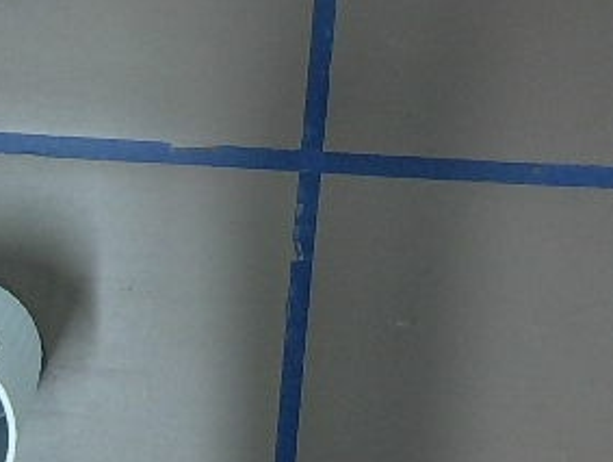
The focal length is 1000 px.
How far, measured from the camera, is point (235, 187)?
1.502ft

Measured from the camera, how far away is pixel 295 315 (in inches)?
18.62

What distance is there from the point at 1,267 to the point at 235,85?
137 millimetres

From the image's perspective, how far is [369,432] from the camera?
48.8 cm

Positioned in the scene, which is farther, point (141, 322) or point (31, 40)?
point (141, 322)

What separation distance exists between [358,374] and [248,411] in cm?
5.5

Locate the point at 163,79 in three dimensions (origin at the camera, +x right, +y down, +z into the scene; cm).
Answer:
(-6.4, -6.8, 44.4)

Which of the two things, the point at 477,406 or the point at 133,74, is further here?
the point at 477,406

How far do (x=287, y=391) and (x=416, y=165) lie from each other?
121 mm

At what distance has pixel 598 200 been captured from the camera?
47.9 centimetres

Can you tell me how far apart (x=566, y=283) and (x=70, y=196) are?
0.23 meters

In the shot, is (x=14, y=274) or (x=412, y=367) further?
(x=412, y=367)

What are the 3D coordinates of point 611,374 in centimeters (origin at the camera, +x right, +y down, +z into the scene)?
(14.1, 6.7, 49.6)

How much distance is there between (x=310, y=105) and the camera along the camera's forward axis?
455mm

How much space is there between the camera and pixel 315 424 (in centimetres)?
48.4

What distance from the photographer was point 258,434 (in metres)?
0.48

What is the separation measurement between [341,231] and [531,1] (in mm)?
131

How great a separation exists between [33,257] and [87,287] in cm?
2.9

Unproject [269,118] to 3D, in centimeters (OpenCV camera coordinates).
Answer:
(-1.7, -5.1, 45.4)

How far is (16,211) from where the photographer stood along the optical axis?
44.8 centimetres

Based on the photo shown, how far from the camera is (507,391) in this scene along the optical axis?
49.2cm
